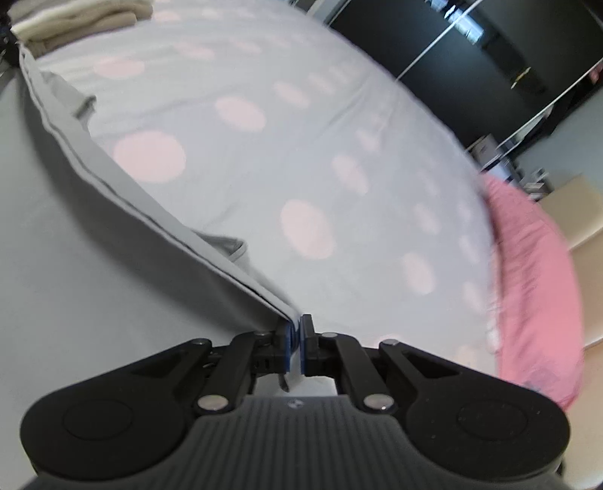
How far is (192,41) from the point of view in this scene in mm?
380

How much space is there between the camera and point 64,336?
13.6 cm

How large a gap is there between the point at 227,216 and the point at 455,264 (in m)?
0.441

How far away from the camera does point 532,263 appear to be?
0.548 metres

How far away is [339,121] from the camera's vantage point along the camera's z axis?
0.490 metres

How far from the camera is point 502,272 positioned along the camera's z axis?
0.597 meters

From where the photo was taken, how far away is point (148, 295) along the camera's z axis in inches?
6.44

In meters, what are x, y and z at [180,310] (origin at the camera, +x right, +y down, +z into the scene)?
(-0.075, 0.038, 0.170)

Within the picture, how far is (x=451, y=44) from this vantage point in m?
1.473

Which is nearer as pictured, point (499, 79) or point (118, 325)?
point (118, 325)

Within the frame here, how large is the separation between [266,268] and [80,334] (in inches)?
6.69

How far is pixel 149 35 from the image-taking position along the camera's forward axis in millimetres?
330

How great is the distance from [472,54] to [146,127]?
2.352 meters

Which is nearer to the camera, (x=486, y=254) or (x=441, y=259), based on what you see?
(x=441, y=259)

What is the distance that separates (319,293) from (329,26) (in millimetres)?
2501

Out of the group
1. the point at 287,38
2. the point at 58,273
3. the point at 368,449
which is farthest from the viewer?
the point at 287,38

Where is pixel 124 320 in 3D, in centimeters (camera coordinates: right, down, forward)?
(-10.8, 4.3, 15.0)

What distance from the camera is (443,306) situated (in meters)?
0.396

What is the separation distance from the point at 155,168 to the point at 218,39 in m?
0.394

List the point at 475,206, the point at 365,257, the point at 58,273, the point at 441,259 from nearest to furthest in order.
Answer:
the point at 58,273 → the point at 365,257 → the point at 441,259 → the point at 475,206

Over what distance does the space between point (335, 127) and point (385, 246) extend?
239 millimetres

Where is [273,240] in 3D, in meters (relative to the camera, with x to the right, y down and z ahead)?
(-0.022, -0.011, 0.278)

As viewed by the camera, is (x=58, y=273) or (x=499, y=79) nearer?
(x=58, y=273)
